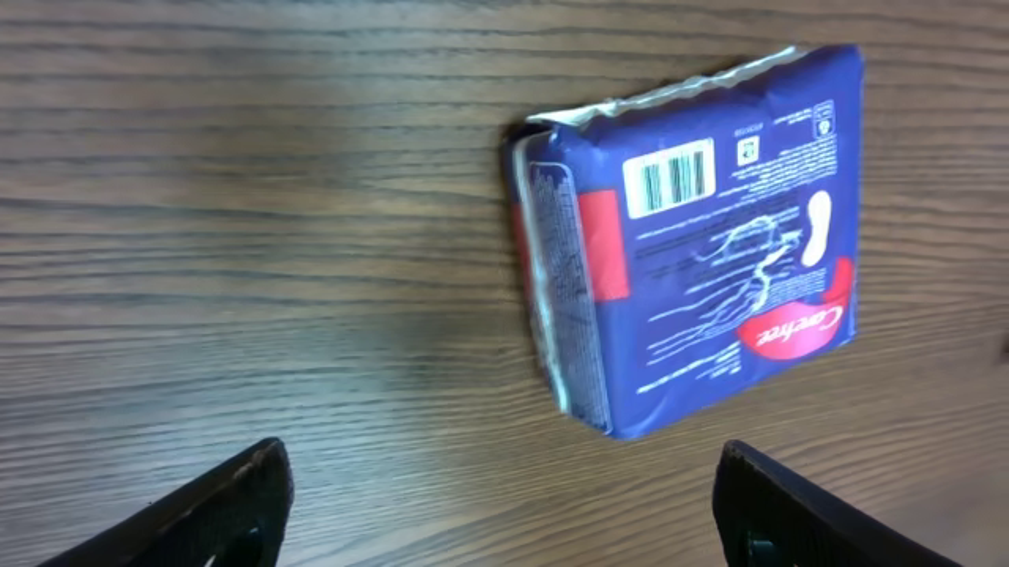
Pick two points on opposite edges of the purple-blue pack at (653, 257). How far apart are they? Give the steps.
Physical span ~ 13.6 cm
Opposite edges: (527, 291), (860, 203)
Apparent span = sqrt((860 - 527)**2 + (291 - 203)**2) = 344 px
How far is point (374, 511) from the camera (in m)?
0.234
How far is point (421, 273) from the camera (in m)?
0.207
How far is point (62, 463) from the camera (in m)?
0.181
